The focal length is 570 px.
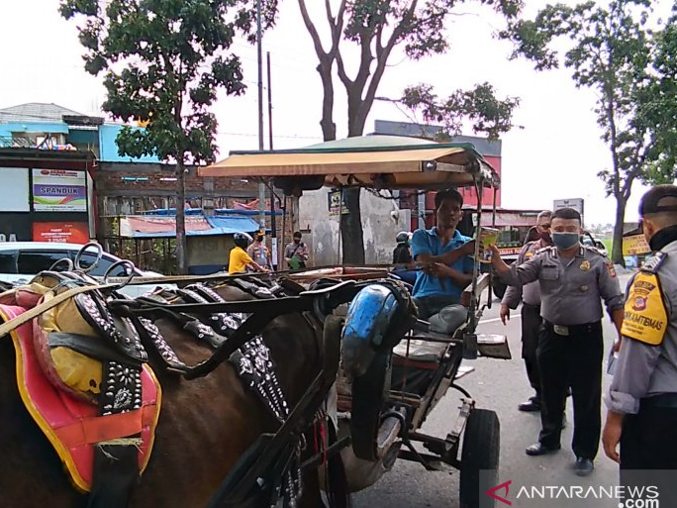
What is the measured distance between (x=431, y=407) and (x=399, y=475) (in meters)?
0.88

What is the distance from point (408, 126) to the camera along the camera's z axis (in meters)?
25.0

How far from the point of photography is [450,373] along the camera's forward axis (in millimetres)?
3425

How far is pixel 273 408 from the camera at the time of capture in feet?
6.55

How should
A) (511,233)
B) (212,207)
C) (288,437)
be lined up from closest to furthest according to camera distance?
(288,437), (212,207), (511,233)

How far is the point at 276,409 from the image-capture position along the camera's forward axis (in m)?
2.01

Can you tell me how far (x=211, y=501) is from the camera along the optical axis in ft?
5.72

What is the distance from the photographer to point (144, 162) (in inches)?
706

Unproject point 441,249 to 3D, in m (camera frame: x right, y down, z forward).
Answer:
(0.77, -0.04, 4.22)

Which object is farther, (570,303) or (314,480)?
(570,303)

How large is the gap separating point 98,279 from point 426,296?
8.10 ft

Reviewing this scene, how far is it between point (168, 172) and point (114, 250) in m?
2.91

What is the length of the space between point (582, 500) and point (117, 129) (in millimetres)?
32403

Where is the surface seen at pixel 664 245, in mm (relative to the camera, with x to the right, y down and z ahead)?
(1351, -37, 2307)

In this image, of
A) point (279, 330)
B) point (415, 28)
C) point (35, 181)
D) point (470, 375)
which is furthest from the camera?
point (35, 181)

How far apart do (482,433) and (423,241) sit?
1533 mm

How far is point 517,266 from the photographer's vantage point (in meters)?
4.07

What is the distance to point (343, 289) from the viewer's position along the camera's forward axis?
2.04 m

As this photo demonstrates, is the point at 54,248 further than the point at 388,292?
Yes

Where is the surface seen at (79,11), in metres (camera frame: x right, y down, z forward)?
(-4.89, -4.58, 10.95)

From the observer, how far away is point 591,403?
3.87 m

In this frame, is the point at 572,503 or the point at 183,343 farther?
the point at 572,503

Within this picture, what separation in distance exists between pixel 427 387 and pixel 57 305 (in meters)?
2.14
